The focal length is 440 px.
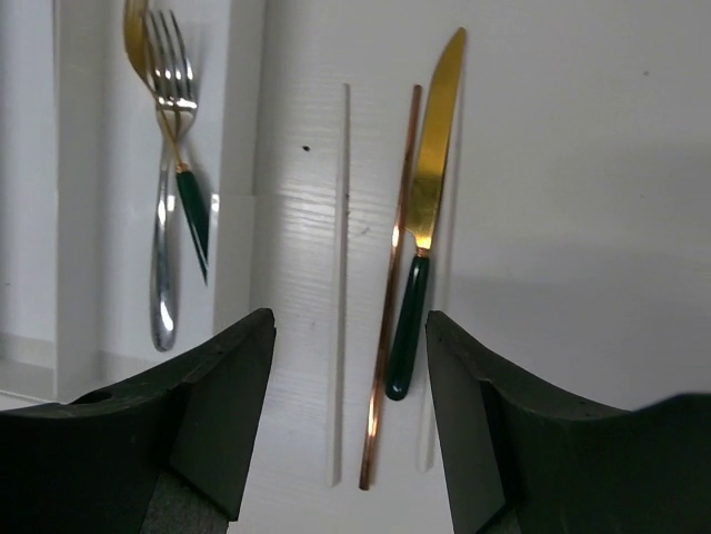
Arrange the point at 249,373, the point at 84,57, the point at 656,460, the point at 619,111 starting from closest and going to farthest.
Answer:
the point at 656,460 < the point at 249,373 < the point at 619,111 < the point at 84,57

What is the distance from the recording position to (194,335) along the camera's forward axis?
0.27m

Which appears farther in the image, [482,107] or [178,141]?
[178,141]

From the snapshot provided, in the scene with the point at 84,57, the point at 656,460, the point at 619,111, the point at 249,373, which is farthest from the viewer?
the point at 84,57

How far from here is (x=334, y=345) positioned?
252mm

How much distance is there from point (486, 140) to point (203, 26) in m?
0.17

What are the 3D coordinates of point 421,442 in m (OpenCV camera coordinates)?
(0.032, 0.102, 0.249)

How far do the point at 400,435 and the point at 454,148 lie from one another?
0.535 ft

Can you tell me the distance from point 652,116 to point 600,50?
0.04 meters

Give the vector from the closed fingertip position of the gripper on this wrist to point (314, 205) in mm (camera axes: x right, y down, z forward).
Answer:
(-22, -52, 97)

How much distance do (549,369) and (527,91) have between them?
0.14 m

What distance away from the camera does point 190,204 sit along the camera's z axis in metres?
0.24

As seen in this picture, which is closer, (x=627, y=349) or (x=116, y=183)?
(x=627, y=349)

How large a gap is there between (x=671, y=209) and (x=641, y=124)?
44 mm

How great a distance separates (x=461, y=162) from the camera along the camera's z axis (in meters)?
0.23

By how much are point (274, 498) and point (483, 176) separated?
23.2cm

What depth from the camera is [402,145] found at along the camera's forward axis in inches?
9.13

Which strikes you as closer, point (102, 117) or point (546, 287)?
point (546, 287)

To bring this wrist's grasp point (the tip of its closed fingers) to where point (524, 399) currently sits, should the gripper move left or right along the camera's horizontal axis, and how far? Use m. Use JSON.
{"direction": "right", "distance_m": 0.033}

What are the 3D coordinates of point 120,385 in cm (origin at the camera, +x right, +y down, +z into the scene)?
(-4.7, 2.3, 8.3)

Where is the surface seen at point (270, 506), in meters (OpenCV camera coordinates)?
(-0.060, 0.154, 0.275)

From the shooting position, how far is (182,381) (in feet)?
0.28

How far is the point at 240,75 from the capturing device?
0.730ft

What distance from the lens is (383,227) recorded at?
0.24 meters

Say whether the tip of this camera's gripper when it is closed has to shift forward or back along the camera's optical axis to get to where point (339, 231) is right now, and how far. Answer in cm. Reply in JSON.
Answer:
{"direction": "forward", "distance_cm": 9.4}

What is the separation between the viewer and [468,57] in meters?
0.22

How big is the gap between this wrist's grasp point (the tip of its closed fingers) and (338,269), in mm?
99
